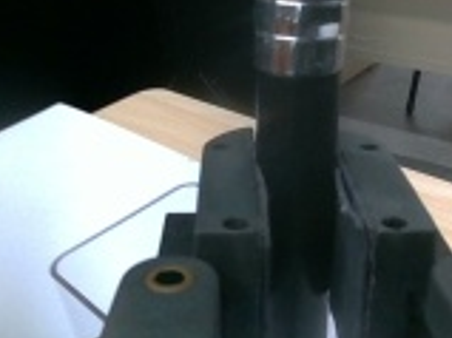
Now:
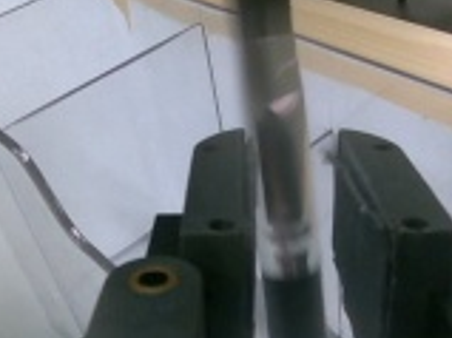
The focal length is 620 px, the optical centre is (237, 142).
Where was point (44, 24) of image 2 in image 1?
[138, 228]
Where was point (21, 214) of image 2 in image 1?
out of view
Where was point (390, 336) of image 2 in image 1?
on the gripper
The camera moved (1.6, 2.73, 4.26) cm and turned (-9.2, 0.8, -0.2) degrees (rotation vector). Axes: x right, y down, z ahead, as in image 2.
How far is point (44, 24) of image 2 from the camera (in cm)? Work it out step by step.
Match in image 1: (138, 228)
Lens distortion: small
With the camera's turn undone = (138, 228) rotated by (9.2, -0.8, 0.2) degrees = (130, 128)
Shift in y = 128 - 24 = 104 px
Pixels from centre = 128 - 142 = -14 px
Depth = (focal length * move down - pixels from centre * move ahead) / shift = (620 * 2.73 - (-14) * 4.26) / 104 = (1692.6 - (-59.64)) / 104 = 1752.24 / 104 = 16.8 cm
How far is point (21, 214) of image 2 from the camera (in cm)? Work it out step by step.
Match in image 1: out of view, so can't triangulate
Estimated depth ~ 14.2 cm
